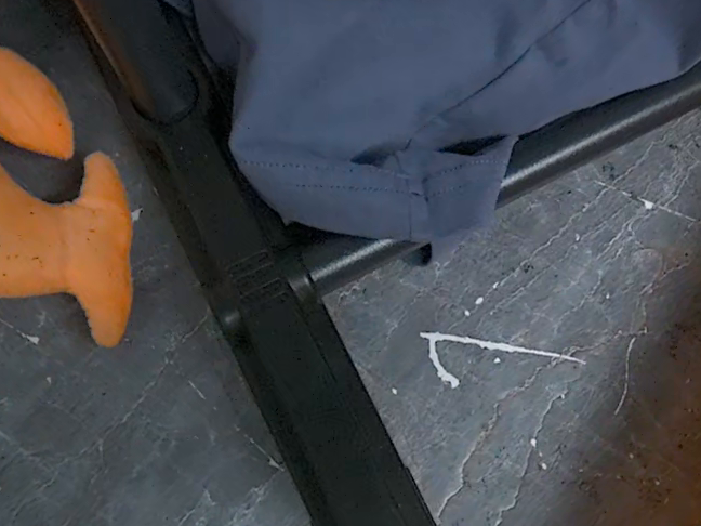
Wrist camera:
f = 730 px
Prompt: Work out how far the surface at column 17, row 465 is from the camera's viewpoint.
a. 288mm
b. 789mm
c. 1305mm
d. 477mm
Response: a

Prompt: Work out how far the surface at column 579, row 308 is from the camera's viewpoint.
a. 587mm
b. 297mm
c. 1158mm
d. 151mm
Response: b

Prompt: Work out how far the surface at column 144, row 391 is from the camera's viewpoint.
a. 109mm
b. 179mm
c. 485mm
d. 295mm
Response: d

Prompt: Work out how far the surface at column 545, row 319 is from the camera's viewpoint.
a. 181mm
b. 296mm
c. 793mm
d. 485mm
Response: b

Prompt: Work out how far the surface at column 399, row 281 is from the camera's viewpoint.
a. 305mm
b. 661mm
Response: a

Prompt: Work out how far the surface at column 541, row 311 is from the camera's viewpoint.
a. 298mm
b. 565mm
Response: a

